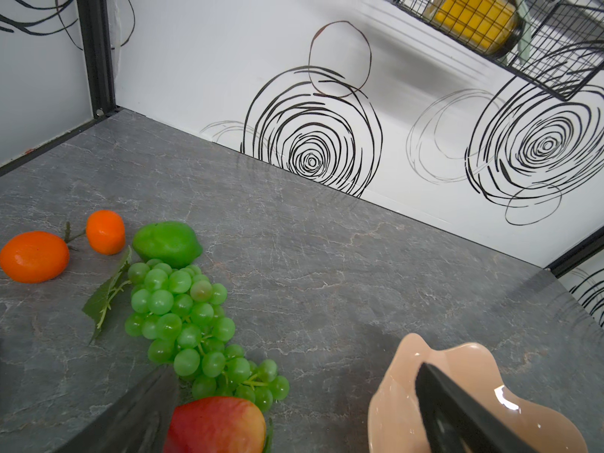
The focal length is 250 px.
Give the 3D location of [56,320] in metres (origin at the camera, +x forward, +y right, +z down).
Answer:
(0.212, -0.212, 0.076)

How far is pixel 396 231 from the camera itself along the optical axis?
0.54 metres

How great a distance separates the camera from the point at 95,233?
0.802 feet

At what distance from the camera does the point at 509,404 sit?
0.891 ft

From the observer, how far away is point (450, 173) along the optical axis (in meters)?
0.60

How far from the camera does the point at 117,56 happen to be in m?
0.48

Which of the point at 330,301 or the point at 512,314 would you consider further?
the point at 512,314

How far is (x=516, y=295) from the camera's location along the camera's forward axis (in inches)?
21.33

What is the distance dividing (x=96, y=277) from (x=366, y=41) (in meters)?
0.53

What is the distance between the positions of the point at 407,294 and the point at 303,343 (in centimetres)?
21.3

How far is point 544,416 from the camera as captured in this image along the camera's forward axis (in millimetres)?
261

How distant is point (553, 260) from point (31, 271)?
107.7 centimetres

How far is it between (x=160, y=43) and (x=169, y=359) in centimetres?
52.9

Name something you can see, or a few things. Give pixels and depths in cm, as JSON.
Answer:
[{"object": "grey counter", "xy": [328, 274], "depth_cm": 37.6}, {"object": "red-yellow fruit", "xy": [215, 425], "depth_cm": 16.1}]

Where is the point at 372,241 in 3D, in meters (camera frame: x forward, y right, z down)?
(0.482, 0.134, 0.028)

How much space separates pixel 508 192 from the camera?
622 mm

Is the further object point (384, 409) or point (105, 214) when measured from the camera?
point (105, 214)

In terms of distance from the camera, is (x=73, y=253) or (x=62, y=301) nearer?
(x=62, y=301)
